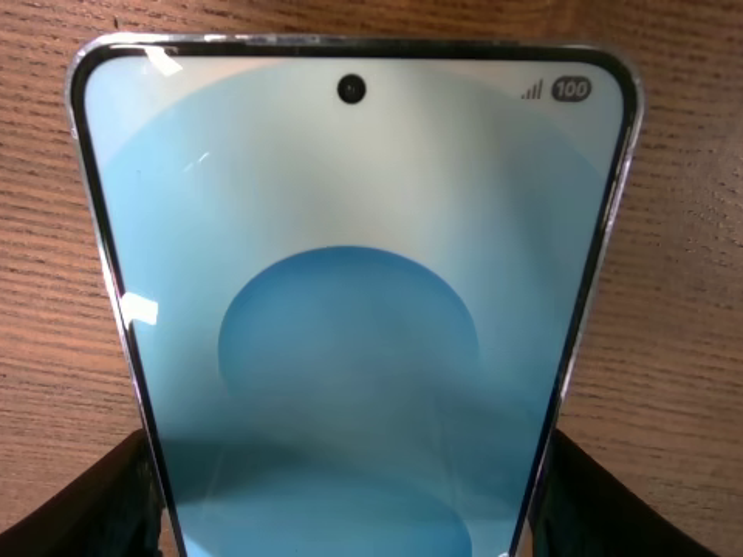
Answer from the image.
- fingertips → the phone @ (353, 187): 6 centimeters
